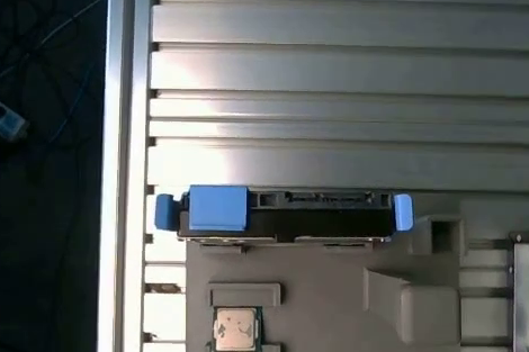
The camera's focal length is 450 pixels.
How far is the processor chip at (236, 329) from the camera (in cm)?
35.0
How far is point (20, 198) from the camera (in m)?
1.169
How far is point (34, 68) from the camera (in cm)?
118.9
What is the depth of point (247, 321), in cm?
34.5
